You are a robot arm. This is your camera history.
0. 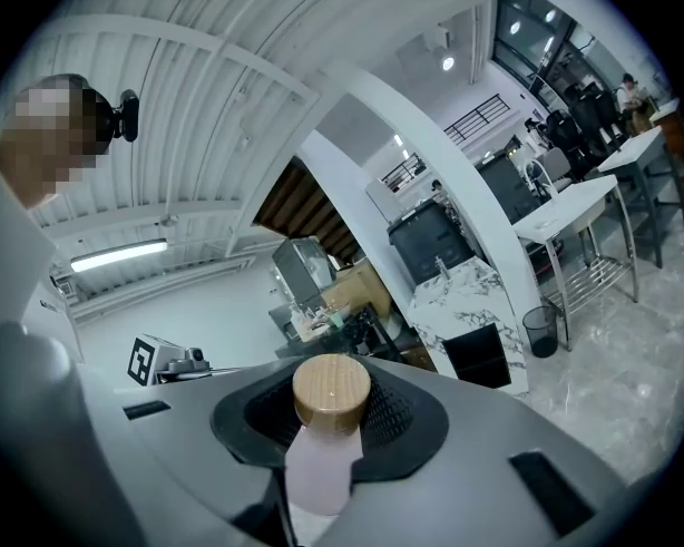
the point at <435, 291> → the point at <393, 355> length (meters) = 0.7
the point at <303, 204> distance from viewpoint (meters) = 2.6
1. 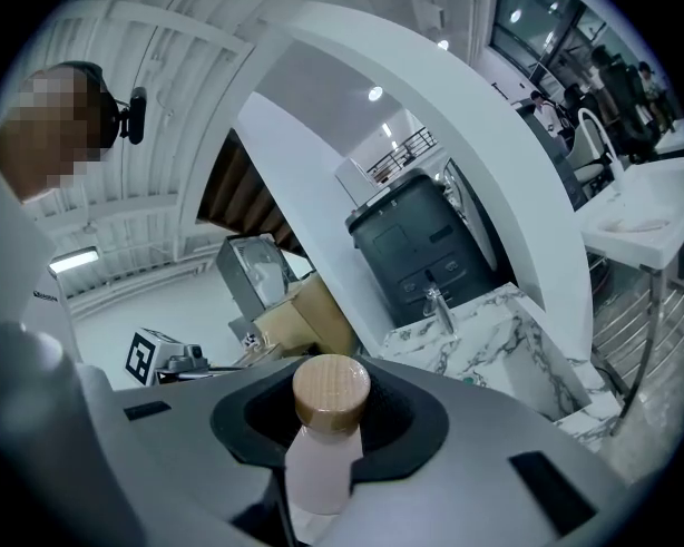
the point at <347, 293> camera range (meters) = 0.9
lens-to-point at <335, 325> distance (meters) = 0.9
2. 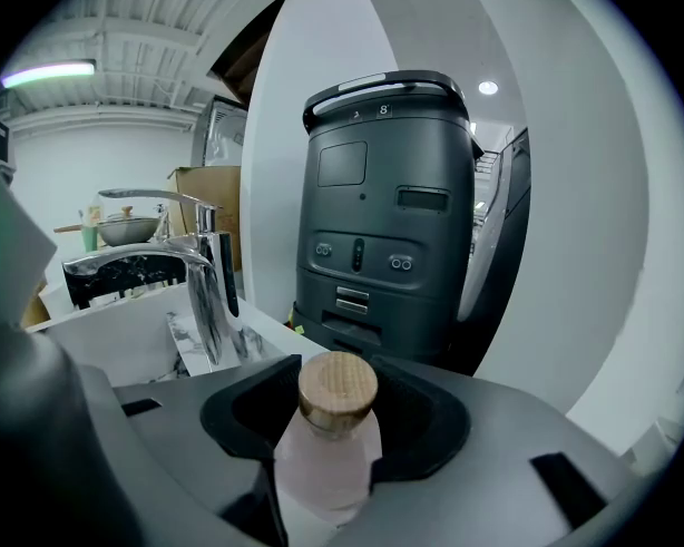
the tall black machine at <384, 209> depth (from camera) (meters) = 0.4
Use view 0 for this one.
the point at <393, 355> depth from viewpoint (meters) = 1.4
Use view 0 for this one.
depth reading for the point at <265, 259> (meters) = 4.0
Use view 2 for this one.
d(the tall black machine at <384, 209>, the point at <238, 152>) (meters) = 1.5
